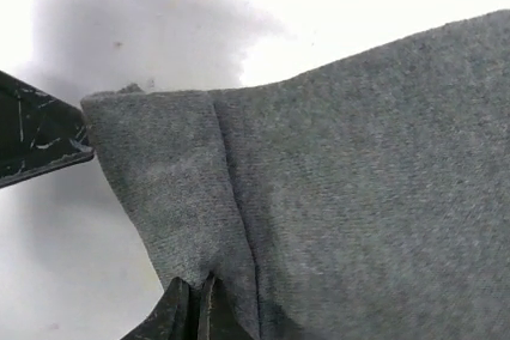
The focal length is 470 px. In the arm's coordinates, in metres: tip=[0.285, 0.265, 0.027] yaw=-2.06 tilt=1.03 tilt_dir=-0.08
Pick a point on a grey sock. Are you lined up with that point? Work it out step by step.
Grey sock: pixel (382, 202)
Where the gripper would land if lowered vertically: (224, 285)
Gap right in the picture ≈ 0.053 m
Gap up in the picture ≈ 0.026 m
Picture right, in the arm's axes = (cos(yaw), sin(yaw)) = (cos(-2.06), sin(-2.06)) = (-0.470, -0.883)
Picture up, in the arm's axes = (-sin(yaw), cos(yaw)) = (0.883, -0.470)
Move = gap right × picture right + gap up × picture up = 0.053 × (-0.470, -0.883) + 0.026 × (0.883, -0.470) = (-0.002, -0.059) m
Goal = tip + move = (0.285, 0.265) + (-0.002, -0.059) = (0.283, 0.206) m
Length of the move = √((-0.002)² + (-0.059)²) = 0.059 m
Lined up (within 0.02 m)? 0.059 ≥ 0.02, so no
